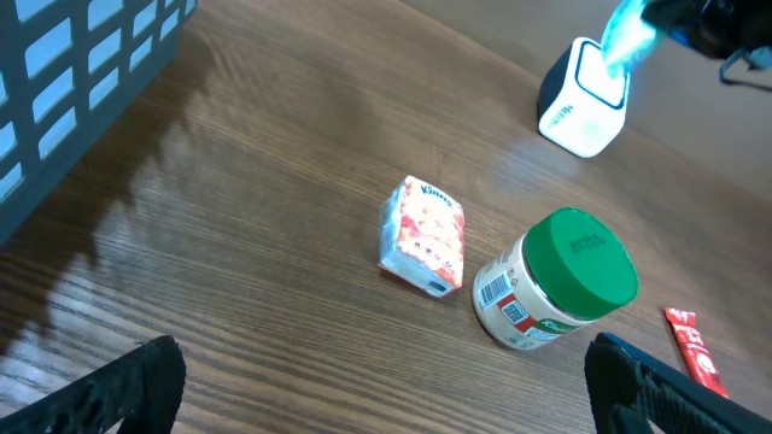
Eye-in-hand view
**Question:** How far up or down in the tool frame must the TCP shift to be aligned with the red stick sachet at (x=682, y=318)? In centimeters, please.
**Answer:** 17.5 centimeters down

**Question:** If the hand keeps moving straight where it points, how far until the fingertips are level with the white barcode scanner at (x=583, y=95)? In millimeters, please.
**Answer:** about 388 millimeters

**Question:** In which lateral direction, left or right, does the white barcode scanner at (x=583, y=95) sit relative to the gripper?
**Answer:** right

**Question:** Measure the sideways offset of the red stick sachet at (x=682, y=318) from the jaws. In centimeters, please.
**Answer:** 28.0 centimeters right

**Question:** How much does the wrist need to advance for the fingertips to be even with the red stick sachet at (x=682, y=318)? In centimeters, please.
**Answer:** about 21.7 centimeters

